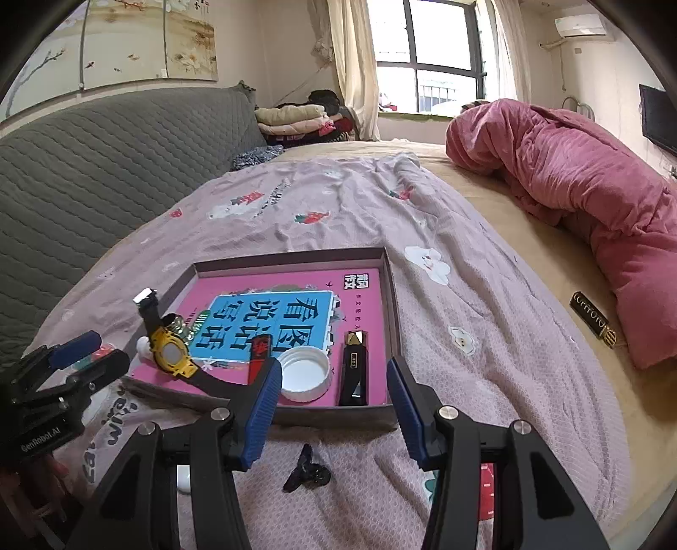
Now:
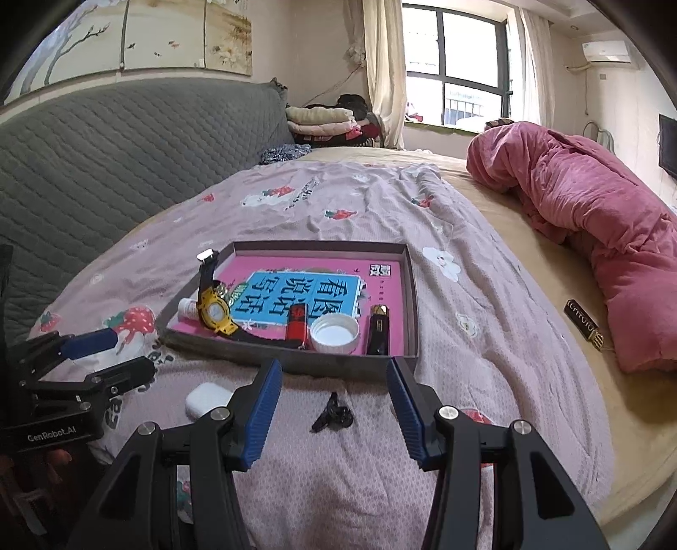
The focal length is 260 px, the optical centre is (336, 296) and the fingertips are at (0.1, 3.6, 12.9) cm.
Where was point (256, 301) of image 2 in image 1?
[217, 333]
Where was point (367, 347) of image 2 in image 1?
[340, 390]
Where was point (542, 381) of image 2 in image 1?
[553, 399]
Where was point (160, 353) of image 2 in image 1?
[126, 400]
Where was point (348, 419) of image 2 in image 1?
[323, 477]
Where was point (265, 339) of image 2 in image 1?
[225, 382]
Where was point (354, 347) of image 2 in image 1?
[327, 387]
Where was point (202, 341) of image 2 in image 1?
[160, 390]
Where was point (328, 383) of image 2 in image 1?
[300, 433]
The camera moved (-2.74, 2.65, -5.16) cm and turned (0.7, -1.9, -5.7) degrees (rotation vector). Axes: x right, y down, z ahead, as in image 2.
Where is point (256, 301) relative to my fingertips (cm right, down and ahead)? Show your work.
In image 1: (217, 333)
Lens distortion: too large to triangulate
Depth by eye ≈ 33.7 cm
Right of the camera ≈ -10.7 cm
Down from the camera ≈ 0.7 cm
From the fingertips = (right, down, depth) − fingertips = (-10.7, 0.7, 33.7) − (0.1, 3.6, 12.9) = (-10.8, -2.9, 20.8) cm
Is that point where the fingertips would close? no
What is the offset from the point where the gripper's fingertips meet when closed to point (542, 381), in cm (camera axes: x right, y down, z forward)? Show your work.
In image 1: (553, 399)
Lens distortion: too large to triangulate
Depth by eye ≈ 20.8 cm
Right of the camera ≈ 22.7 cm
Down from the camera ≈ 9.5 cm
From the fingertips = (right, down, depth) − fingertips = (22.7, 9.5, 20.8) − (0.1, 3.6, 12.9) = (22.6, 5.9, 7.9) cm
Is that point where the fingertips would close? no
